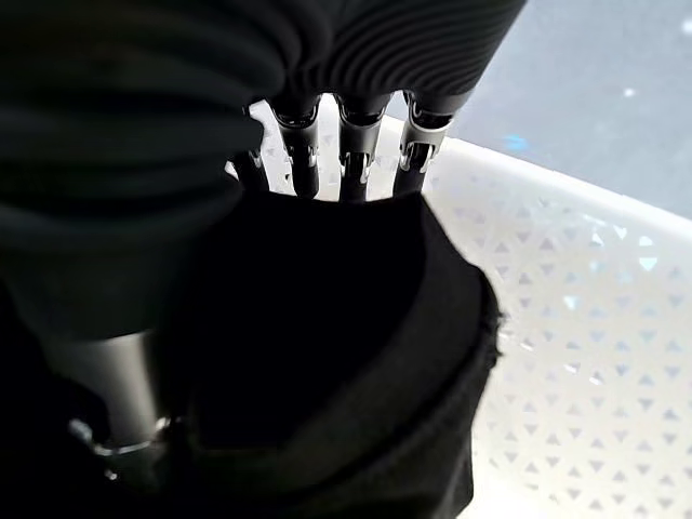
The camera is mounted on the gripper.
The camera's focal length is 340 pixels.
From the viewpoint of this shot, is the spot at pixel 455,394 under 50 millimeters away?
No
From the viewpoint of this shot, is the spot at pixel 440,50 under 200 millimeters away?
Yes
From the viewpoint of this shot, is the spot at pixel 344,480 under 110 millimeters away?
Yes
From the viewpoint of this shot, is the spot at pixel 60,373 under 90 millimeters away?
Yes
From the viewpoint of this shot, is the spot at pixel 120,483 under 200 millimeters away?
Yes
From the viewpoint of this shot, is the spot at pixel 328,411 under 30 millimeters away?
No
